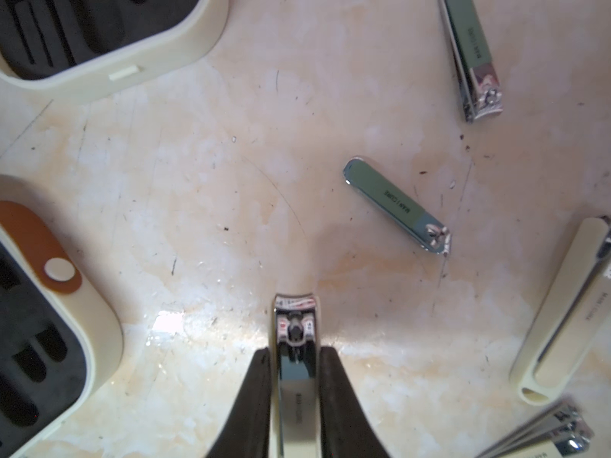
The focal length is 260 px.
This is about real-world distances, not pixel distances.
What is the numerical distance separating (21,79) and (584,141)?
25.9cm

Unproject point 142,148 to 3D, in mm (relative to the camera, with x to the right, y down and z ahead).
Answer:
(-81, -37, 122)

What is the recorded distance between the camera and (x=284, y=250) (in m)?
0.129

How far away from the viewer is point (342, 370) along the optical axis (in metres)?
0.087

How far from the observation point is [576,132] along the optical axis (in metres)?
0.128

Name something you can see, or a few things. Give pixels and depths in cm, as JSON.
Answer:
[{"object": "silver clipper", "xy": [296, 317], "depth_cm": 9.5}]

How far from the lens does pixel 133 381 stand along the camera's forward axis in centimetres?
13.2

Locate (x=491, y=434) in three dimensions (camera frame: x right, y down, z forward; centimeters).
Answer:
(9.6, 10.0, 14.0)

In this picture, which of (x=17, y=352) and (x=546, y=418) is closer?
(x=17, y=352)

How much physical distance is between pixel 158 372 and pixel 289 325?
9.1 centimetres

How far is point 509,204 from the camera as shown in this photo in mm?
130

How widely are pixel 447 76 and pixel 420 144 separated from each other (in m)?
0.031

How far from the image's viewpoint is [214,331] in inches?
5.18

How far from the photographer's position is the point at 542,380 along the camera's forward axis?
13.1cm

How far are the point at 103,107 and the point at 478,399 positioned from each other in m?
0.234

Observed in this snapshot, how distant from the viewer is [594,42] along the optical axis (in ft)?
0.412
